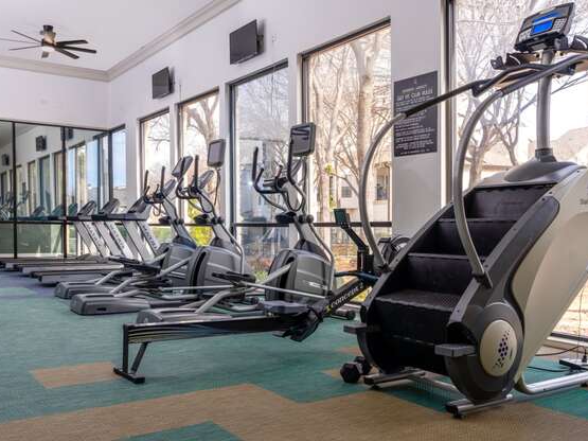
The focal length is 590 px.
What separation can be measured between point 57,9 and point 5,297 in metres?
4.08

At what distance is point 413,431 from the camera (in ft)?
8.18

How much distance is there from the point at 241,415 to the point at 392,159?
3302 millimetres

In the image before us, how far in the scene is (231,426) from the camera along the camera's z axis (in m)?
2.57

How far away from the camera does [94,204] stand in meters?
9.68

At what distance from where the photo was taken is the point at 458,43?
4.99m

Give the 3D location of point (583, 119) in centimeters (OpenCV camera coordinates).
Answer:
(207, -72, 420)

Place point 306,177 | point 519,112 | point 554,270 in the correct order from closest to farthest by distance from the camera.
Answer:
1. point 554,270
2. point 519,112
3. point 306,177

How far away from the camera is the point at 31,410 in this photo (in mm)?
2797

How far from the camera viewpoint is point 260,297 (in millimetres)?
6288

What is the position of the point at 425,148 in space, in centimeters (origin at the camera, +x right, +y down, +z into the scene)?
(114, -62, 511)

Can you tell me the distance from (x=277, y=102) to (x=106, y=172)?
621 cm

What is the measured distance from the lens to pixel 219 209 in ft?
27.0

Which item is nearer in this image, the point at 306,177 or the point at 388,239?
the point at 388,239

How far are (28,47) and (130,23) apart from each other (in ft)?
6.44

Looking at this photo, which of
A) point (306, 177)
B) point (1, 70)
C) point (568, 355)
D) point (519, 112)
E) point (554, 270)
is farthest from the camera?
point (1, 70)

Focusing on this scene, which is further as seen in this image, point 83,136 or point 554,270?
point 83,136

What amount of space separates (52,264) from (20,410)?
741cm

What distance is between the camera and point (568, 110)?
4.30m

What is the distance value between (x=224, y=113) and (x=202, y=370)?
16.7 ft

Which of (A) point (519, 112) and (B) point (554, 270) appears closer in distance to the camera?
(B) point (554, 270)

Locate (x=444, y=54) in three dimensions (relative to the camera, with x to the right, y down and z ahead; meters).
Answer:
(1.26, -1.39, 4.95)

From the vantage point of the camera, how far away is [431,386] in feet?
10.1
